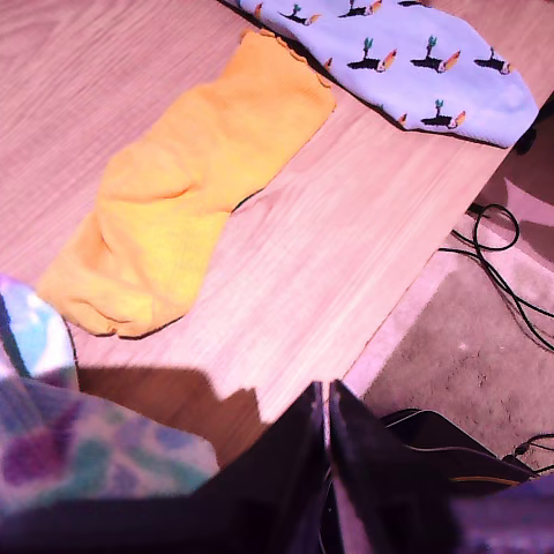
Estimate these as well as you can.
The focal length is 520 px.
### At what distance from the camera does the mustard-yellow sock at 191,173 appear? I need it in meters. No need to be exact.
0.29

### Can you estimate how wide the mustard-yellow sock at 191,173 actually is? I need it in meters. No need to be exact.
0.07

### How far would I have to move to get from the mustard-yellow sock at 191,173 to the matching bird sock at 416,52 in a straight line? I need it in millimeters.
175

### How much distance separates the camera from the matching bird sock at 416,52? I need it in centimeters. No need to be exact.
35

